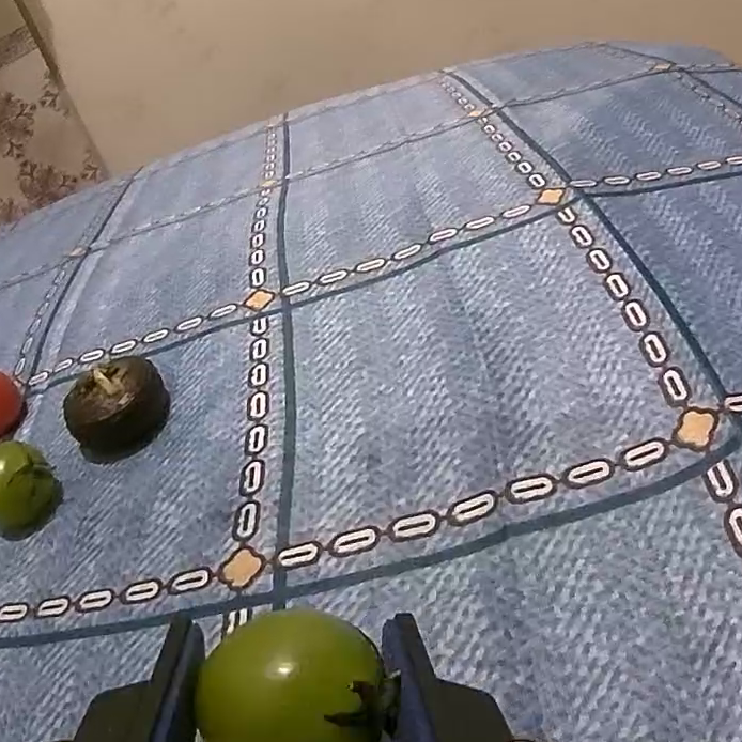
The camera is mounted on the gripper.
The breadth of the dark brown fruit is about 4 centimetres.
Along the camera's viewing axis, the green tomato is 10 centimetres out.
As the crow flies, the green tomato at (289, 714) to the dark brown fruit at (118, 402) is 15 centimetres.
